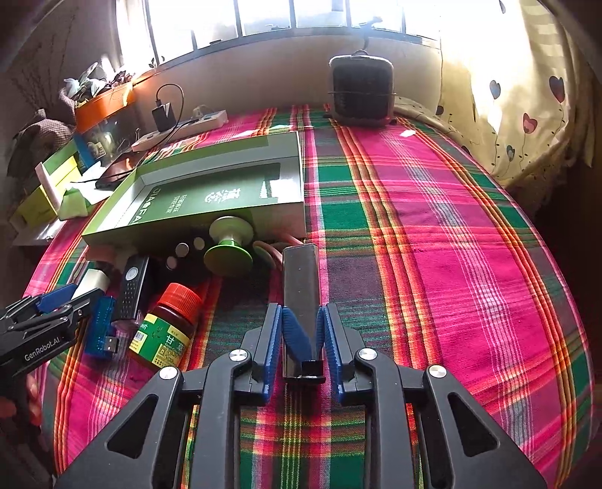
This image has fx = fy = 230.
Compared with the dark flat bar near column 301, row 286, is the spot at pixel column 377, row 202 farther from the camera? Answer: Yes.
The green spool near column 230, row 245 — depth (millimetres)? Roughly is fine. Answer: 141
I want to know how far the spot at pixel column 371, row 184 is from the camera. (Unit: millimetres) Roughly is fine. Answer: 227
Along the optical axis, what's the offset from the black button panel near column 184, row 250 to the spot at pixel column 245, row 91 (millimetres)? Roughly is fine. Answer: 348
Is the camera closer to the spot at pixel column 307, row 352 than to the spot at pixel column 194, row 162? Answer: Yes.
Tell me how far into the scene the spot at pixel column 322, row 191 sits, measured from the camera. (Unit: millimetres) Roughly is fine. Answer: 224
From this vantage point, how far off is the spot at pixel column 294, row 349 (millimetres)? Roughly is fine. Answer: 102
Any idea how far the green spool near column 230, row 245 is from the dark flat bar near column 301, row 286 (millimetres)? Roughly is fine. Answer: 54
